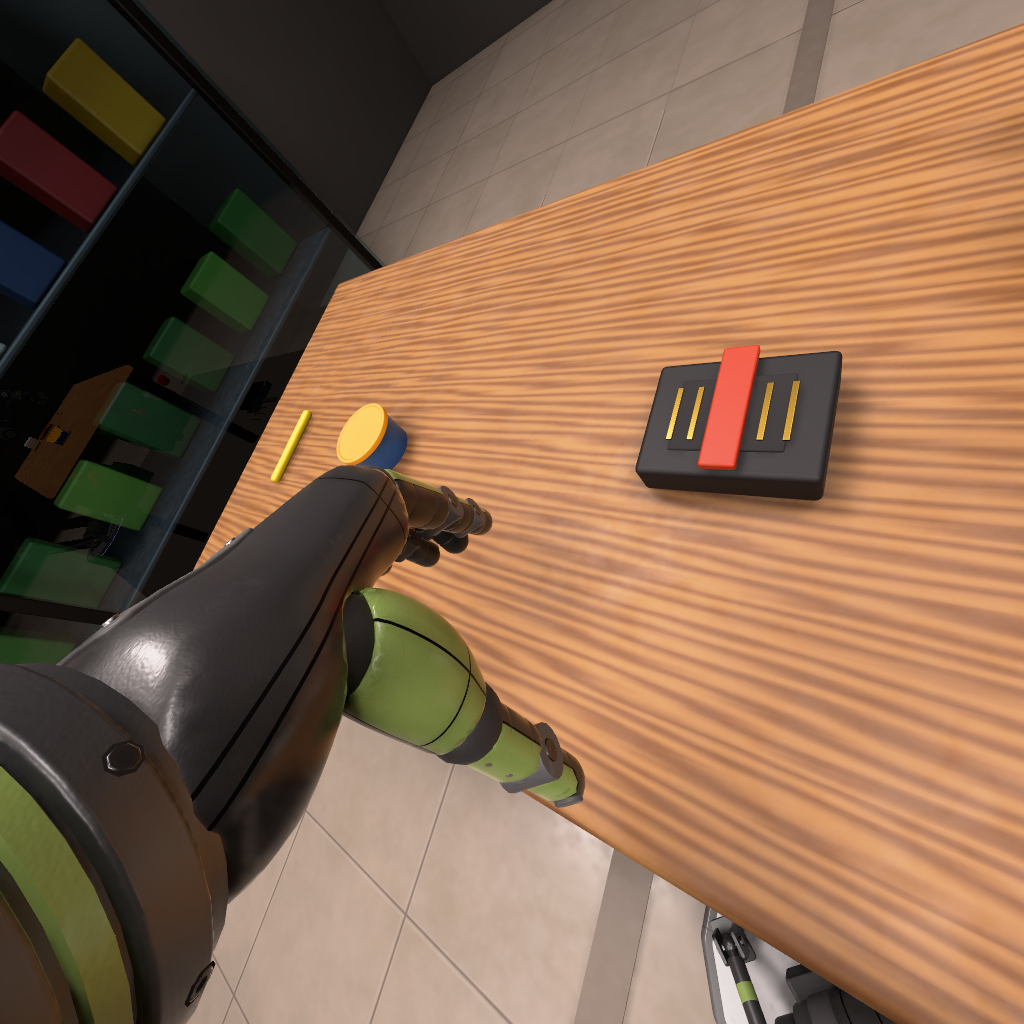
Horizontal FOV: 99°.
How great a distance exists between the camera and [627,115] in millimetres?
2300

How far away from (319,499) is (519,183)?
3.223 meters

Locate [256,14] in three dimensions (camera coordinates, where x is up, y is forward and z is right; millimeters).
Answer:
(3561, 3123, -1829)

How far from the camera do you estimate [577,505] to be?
0.520 metres

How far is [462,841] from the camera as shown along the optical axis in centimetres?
130.6

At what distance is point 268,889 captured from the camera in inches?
64.17

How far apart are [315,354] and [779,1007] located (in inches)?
61.81

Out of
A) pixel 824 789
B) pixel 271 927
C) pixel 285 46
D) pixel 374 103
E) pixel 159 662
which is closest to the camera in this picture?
pixel 159 662

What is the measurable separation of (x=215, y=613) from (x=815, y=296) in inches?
23.16

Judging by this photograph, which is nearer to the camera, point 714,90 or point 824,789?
point 824,789

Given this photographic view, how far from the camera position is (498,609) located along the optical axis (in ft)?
1.721

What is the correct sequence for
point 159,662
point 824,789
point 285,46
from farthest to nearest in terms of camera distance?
point 285,46
point 824,789
point 159,662

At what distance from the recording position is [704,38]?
7.190 ft

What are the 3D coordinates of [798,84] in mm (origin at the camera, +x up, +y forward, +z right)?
(1689, 1724, 1132)

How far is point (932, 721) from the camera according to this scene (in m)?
0.299

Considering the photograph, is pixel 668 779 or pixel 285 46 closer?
pixel 668 779

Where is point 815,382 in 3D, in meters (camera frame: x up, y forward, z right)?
(0.113, 0.382, 0.266)

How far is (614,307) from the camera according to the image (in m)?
0.613

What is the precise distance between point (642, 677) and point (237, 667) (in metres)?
0.401

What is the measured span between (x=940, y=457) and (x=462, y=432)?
0.547 meters

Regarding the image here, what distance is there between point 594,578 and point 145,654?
0.436m

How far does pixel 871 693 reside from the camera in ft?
1.051

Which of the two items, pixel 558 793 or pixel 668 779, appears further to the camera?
pixel 668 779
